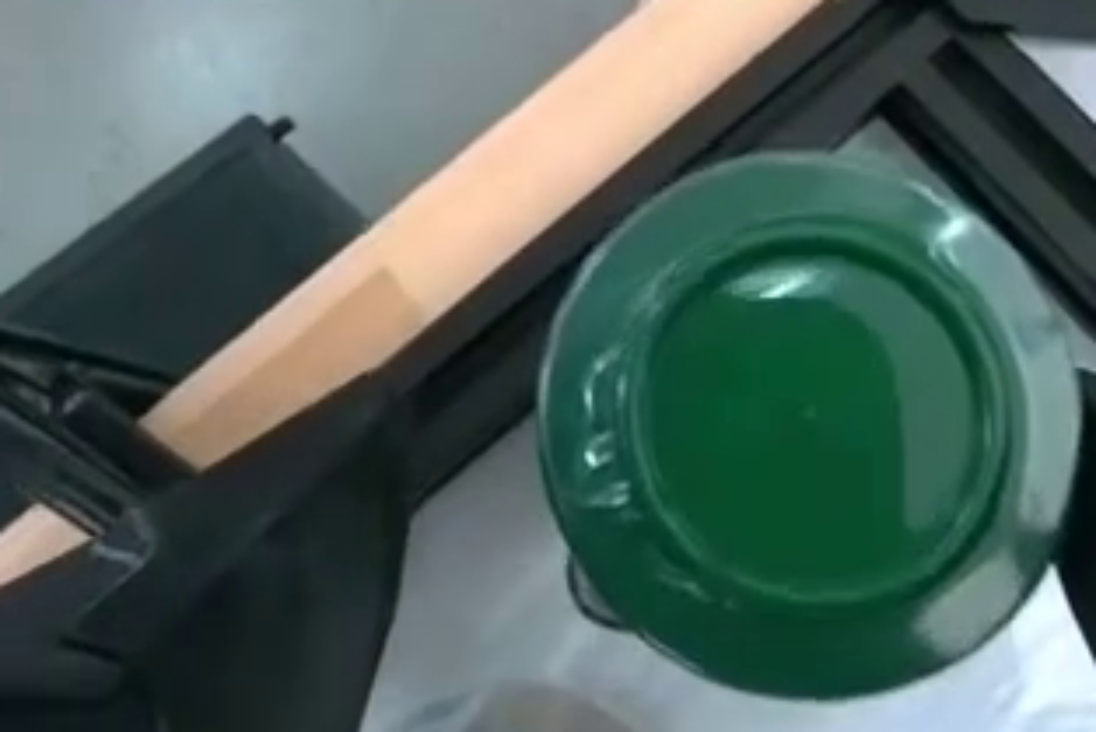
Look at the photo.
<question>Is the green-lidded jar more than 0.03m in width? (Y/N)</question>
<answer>Y</answer>
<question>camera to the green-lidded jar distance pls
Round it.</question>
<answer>roughly 0.10m</answer>
